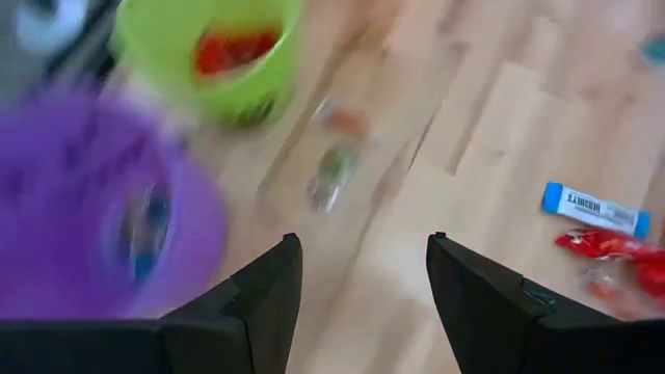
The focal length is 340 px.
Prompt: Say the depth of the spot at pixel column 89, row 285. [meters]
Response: 0.306 meters

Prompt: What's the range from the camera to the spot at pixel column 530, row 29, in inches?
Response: 15.2 inches

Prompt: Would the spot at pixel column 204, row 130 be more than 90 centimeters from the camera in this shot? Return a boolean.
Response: false

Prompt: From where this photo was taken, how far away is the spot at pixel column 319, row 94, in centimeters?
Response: 37.5 centimeters

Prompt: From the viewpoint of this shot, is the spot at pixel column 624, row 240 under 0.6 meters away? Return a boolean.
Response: true

